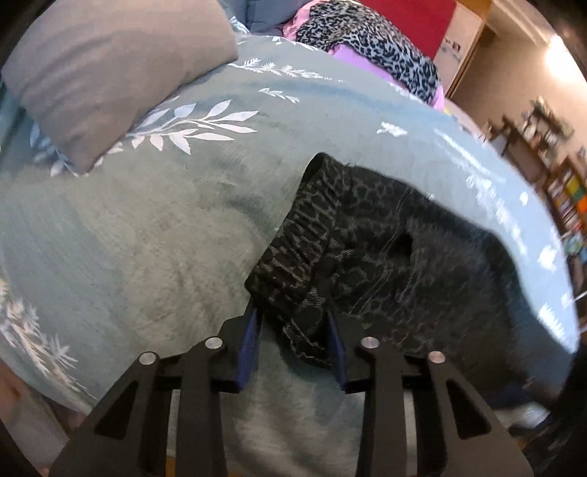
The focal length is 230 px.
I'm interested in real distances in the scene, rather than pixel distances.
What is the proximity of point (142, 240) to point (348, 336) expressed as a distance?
0.458ft

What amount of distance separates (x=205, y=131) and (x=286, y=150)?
0.096m

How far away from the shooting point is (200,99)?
25.0 centimetres

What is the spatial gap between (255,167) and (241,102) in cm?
13.8

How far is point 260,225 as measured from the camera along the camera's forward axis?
175 millimetres

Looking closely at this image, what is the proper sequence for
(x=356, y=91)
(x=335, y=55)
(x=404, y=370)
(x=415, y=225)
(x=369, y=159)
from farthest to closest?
(x=335, y=55), (x=356, y=91), (x=369, y=159), (x=415, y=225), (x=404, y=370)

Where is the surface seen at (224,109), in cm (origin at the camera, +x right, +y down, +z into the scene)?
(-8.7, -17.3, 25.0)

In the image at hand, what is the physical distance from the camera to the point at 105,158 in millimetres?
171

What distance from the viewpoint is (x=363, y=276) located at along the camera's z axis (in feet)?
0.459

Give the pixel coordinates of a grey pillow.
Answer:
(110,73)

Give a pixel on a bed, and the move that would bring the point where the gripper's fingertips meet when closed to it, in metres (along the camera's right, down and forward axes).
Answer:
(147,235), offset (-0.101, -0.040, 0.005)

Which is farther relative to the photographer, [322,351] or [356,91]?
[356,91]

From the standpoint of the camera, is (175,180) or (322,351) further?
(175,180)

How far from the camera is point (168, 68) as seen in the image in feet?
0.685

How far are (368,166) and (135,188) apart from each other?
25.8 centimetres

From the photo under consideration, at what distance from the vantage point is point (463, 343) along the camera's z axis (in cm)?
14.9

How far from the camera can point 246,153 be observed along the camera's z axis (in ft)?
0.705

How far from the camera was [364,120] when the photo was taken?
0.334 metres

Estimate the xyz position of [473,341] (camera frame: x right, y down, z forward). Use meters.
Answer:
(0.181, 0.099, 0.154)
